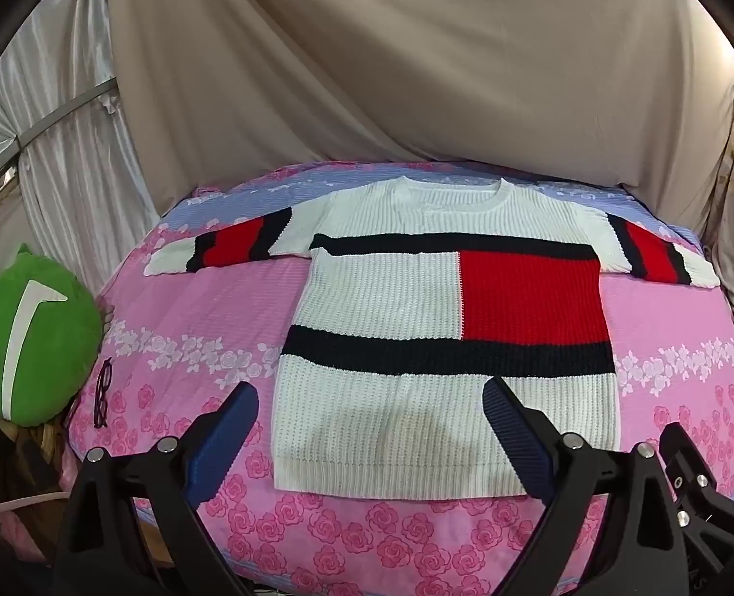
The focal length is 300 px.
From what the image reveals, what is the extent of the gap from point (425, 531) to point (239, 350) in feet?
0.99

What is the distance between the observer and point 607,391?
0.24 meters

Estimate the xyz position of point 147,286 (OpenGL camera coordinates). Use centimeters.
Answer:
(-44.1, 2.3, -47.5)

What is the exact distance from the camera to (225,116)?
0.57m

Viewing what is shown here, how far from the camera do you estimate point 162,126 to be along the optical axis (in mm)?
529

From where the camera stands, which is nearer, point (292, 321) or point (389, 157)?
point (292, 321)

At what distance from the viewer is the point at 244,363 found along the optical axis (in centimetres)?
34.0

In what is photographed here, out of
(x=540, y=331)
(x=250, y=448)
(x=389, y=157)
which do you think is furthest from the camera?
(x=389, y=157)

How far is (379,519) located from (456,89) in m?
0.63

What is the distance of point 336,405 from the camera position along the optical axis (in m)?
0.30

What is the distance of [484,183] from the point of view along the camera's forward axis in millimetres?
568

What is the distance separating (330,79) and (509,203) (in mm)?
444

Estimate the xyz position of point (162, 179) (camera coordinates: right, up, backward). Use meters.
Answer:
(-0.550, 0.321, -0.607)

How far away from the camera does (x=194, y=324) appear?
0.39 m

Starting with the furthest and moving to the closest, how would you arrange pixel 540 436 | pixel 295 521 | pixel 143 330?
pixel 143 330, pixel 295 521, pixel 540 436

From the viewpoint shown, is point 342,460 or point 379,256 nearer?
point 342,460

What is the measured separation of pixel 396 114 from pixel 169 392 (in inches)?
25.35

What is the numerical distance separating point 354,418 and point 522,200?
1.578 ft

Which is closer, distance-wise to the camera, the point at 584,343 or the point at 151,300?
the point at 584,343

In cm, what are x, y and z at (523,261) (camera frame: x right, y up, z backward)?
(23.4, 5.5, -39.7)

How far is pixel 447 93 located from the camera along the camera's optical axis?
0.43 metres

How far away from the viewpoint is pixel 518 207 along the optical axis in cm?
47.7

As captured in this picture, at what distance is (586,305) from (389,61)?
1.688ft
